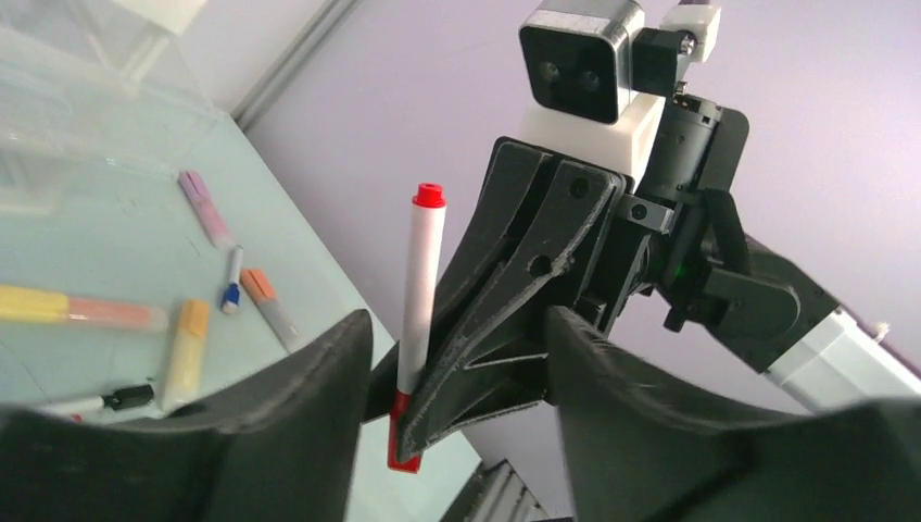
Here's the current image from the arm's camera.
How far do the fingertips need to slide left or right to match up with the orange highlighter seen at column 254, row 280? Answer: Left 23.0 cm.
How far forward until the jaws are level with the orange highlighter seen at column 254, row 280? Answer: 23.5 cm.
